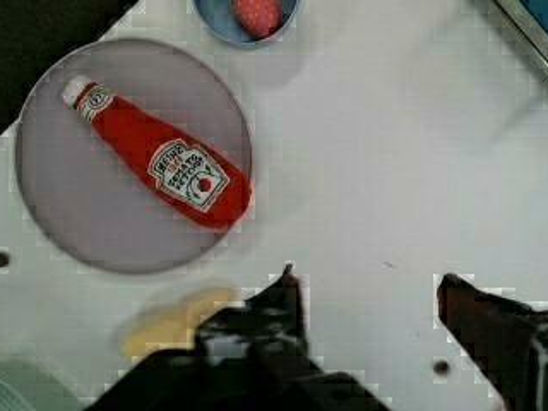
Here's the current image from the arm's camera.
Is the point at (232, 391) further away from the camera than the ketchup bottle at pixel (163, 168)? no
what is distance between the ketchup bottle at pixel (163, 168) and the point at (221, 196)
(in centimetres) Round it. about 6 cm
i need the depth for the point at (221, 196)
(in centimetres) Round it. about 54 cm
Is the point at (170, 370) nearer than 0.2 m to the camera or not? yes
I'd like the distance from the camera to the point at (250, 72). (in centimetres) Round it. about 59 cm
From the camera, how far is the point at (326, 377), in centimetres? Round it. about 9 cm
